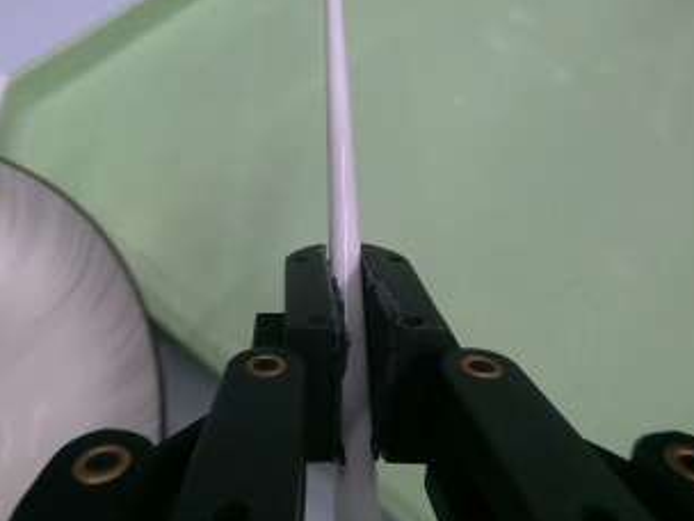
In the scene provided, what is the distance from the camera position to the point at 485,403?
0.065 metres

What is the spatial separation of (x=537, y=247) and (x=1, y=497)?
18.6cm

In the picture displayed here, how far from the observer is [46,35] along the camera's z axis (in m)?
0.204

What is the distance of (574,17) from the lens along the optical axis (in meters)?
0.263

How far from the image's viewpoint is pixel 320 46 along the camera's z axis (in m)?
0.222

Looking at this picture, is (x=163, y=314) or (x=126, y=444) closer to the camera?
(x=126, y=444)

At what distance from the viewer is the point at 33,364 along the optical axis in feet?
0.432

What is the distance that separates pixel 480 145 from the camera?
8.29 inches

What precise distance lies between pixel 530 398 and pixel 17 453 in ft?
0.420

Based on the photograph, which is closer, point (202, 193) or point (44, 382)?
point (44, 382)

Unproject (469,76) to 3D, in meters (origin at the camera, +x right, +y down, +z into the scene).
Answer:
(0.054, -0.083, 0.229)

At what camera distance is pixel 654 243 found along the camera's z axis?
20.3cm

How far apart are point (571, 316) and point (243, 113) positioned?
0.144 metres

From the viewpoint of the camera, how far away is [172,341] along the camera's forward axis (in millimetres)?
150

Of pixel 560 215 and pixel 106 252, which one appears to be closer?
pixel 106 252

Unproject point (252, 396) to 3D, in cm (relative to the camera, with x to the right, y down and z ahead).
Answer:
(-1.2, 1.8, 6.4)

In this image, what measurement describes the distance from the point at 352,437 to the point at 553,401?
0.352 feet
